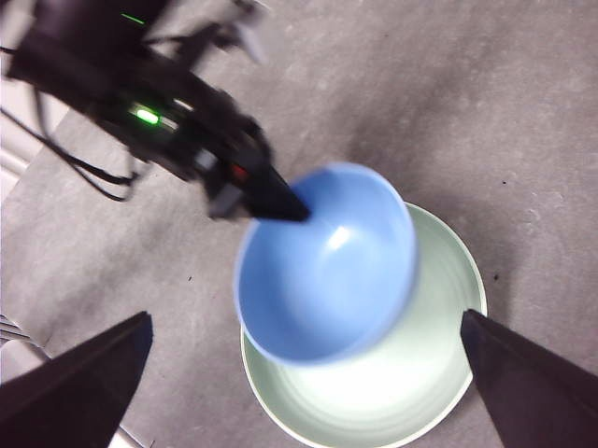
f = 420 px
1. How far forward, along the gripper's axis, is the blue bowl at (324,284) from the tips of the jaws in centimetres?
~18.5 cm.
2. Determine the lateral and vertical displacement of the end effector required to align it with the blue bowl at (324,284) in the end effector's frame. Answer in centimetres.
1.4 cm right, 9.2 cm down.
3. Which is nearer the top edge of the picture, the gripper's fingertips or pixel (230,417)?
The gripper's fingertips.
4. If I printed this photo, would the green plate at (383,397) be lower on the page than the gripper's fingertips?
Yes.
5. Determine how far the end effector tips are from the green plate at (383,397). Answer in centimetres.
~22.1 cm.
